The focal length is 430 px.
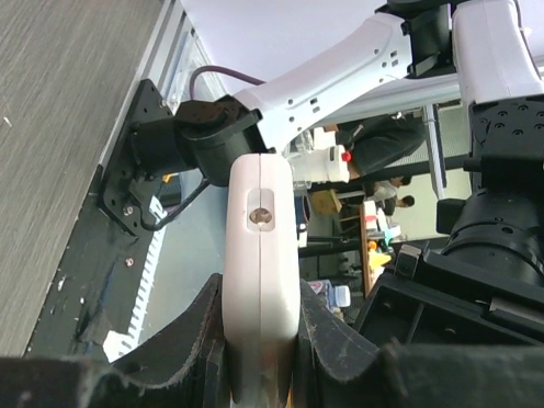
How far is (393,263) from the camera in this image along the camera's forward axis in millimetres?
214

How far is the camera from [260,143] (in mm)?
446

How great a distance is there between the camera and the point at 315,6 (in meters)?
0.69

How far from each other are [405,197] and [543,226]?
14.639 ft

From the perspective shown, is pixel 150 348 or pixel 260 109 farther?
pixel 260 109

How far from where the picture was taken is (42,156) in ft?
1.20

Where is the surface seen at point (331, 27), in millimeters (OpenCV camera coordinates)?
(97, -286, 715)

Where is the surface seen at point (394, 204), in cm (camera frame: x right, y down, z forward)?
(126.2, 1.0, 446.4)

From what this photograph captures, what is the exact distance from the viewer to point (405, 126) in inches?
61.44

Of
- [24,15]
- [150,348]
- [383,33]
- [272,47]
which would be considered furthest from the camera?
[272,47]

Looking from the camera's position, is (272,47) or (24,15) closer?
(24,15)

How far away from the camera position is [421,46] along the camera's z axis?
47.3 cm

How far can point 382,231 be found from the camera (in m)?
3.02

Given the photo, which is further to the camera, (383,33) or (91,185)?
(383,33)

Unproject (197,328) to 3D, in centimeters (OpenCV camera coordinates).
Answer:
(-1.6, 2.7, 9.1)

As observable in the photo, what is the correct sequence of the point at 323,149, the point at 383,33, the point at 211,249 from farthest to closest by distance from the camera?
the point at 323,149, the point at 211,249, the point at 383,33

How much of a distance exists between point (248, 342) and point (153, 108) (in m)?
0.49

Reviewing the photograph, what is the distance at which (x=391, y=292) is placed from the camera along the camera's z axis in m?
0.20

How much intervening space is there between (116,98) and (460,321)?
42.7 centimetres

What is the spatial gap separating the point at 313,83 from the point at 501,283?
304 millimetres

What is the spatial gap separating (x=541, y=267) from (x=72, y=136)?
1.279 ft

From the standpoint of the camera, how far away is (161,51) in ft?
1.98

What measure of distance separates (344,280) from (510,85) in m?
3.17
